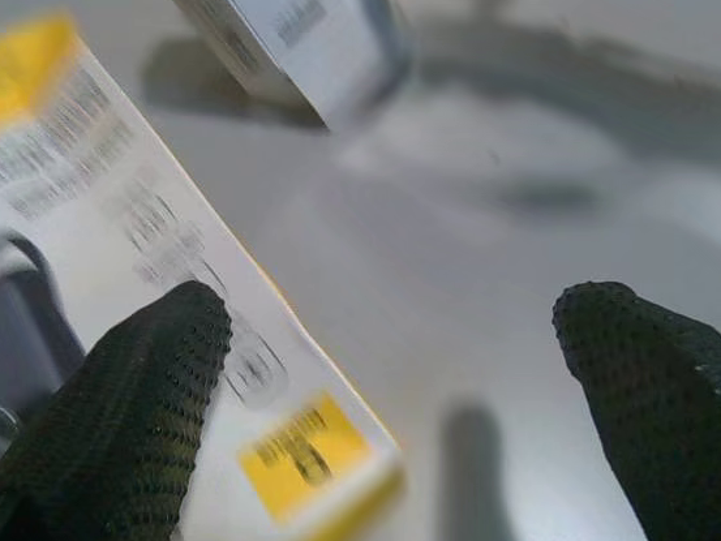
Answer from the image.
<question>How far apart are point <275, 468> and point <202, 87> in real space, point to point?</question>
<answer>6.9 inches.</answer>
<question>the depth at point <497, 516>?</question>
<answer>5.1 inches.</answer>
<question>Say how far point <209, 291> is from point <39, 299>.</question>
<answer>2.7 inches.</answer>
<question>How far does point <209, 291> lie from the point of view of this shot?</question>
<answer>3.8 inches.</answer>
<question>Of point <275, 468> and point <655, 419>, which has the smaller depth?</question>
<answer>Point <655, 419>.</answer>
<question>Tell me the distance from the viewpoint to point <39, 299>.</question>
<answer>5.3 inches.</answer>
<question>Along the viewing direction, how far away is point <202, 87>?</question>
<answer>8.9 inches.</answer>
